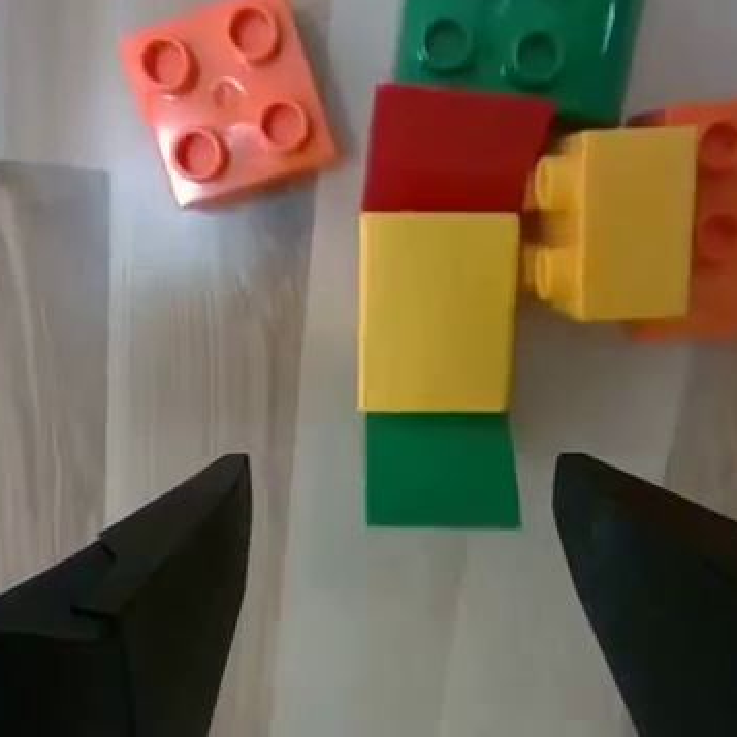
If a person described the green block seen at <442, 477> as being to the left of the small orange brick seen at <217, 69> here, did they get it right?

no

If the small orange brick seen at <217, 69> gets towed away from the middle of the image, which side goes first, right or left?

left

